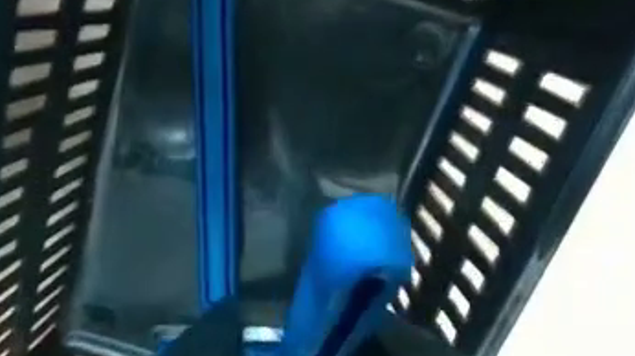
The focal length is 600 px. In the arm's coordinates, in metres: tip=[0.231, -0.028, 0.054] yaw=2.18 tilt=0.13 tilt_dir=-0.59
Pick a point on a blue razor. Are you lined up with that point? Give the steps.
Blue razor: at (333, 296)
Spot straight below the gripper: (312, 205)
Gap right in the picture ~ 0.005 m
Gap up in the picture ~ 0.022 m, after correcting for the viewing angle (in raw pixels, the point is below the landing spot)
Picture right, in the arm's axes = (cos(yaw), sin(yaw)) = (cos(2.18), sin(2.18)) = (-0.572, 0.820)
Picture up, in the arm's axes = (-sin(yaw), cos(yaw)) = (-0.820, -0.572)
Move = gap right * picture right + gap up * picture up = 0.005 * (-0.572, 0.820) + 0.022 * (-0.820, -0.572) = (-0.021, -0.008) m
Goal = tip + move = (0.231, -0.028) + (-0.021, -0.008) = (0.210, -0.036) m
Distance to move = sqrt((-0.021)**2 + (-0.008)**2) = 0.022 m
Lined up (within 0.02 m)? 0.022 >= 0.02, so no
